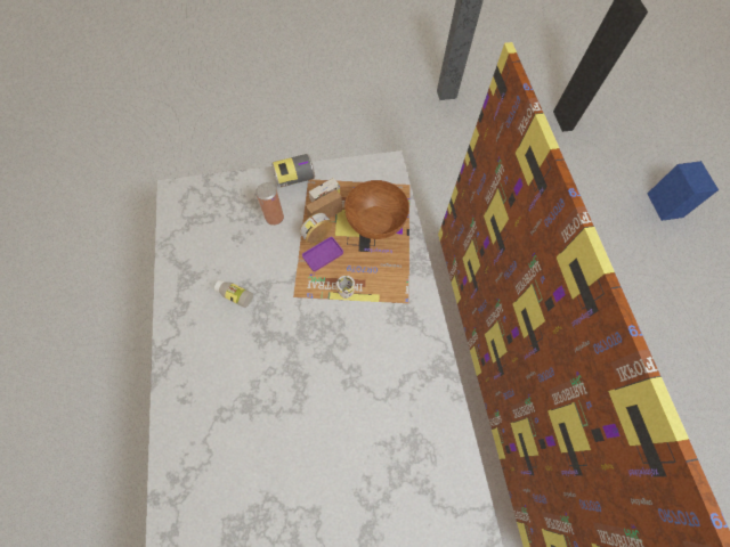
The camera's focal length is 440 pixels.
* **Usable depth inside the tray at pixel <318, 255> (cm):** 1.1
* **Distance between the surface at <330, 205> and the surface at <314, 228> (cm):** 9.3
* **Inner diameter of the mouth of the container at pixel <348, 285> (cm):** 3.6
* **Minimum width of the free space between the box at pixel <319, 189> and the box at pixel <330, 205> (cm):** 2.7
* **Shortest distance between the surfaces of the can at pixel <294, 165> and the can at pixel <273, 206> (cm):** 5.9
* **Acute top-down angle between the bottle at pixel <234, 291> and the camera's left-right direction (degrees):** 26
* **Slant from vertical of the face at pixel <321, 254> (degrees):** 90
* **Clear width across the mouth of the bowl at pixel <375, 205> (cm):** 17.1
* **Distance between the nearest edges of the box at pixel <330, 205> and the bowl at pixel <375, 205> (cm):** 1.5
